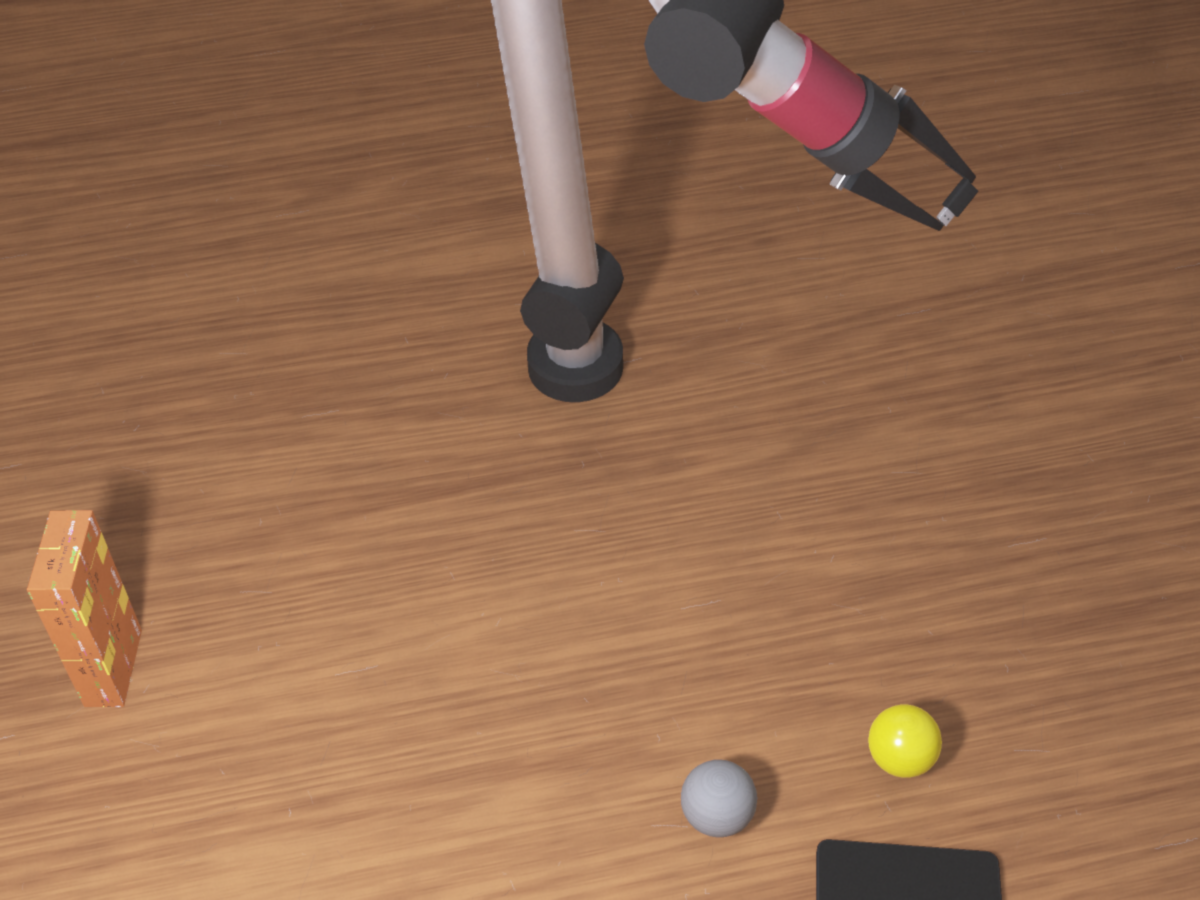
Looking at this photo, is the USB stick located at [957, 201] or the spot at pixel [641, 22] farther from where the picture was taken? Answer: The spot at pixel [641, 22].
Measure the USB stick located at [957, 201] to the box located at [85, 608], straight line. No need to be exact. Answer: 0.8 m.
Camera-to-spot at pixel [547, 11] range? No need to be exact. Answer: 1.4 m.
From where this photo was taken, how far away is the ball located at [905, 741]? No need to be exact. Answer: 1.4 m.
